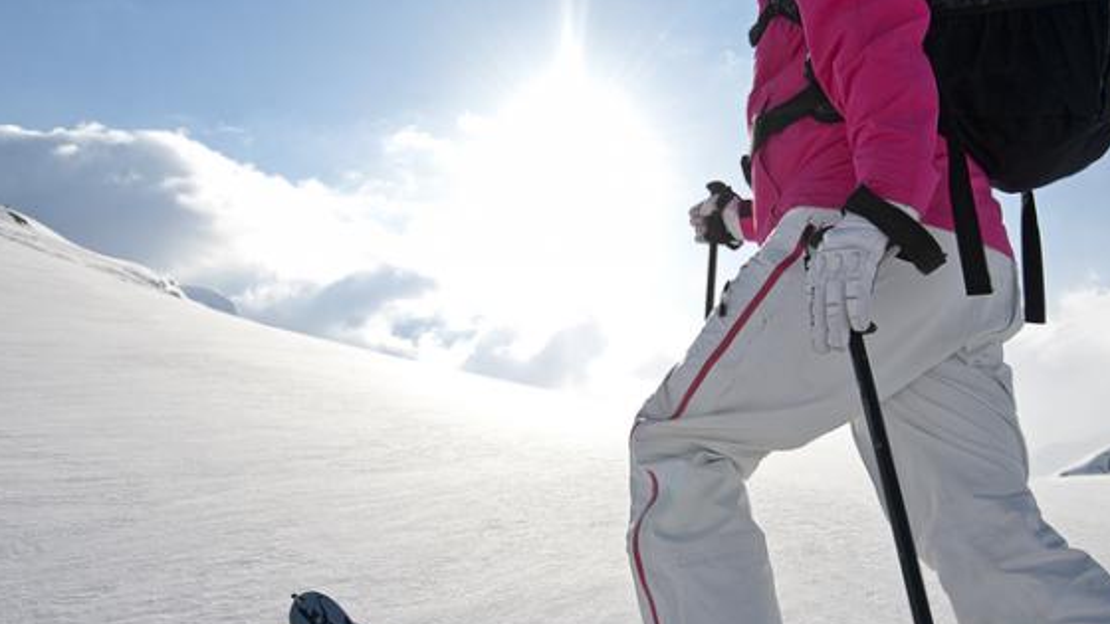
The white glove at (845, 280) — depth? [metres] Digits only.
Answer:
1.170
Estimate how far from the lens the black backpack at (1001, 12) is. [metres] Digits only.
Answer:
1.253
